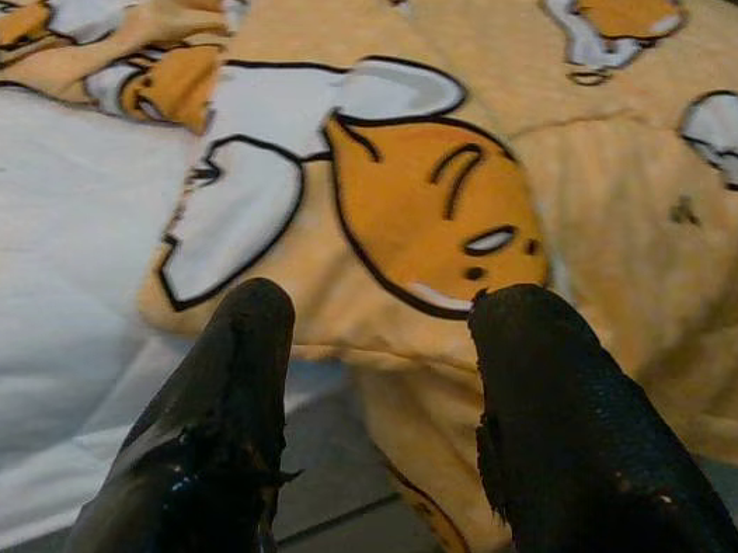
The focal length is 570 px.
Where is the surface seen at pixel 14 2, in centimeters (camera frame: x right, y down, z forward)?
(-32.0, -24.8, 48.7)

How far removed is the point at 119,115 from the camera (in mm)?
425

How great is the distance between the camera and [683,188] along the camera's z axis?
452 mm

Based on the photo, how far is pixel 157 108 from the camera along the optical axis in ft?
1.34

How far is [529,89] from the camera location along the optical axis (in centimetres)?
46.2

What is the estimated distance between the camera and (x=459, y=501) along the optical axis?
361 millimetres

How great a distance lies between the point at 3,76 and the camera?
0.44m

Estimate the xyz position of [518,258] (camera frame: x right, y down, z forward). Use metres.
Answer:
(0.078, -0.009, 0.300)

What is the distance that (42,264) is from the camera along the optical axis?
0.33 meters

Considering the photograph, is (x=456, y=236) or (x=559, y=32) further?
(x=559, y=32)

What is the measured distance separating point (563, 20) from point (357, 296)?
1.337 ft

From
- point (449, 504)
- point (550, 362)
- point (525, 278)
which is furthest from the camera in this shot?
point (449, 504)

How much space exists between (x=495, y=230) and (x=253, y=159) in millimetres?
153

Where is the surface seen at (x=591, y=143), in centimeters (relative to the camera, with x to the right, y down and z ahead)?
(16.9, -10.1, 43.6)

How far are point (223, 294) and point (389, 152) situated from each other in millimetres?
126

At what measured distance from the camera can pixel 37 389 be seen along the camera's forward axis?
1.029 ft

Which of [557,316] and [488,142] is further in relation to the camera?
[488,142]

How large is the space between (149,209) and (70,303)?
76mm

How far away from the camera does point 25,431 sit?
0.32 metres

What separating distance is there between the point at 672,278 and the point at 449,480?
24.2cm

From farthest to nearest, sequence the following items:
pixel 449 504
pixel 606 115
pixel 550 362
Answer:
pixel 606 115 > pixel 449 504 > pixel 550 362

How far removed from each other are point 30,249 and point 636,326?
0.42m

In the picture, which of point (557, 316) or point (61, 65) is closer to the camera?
point (557, 316)
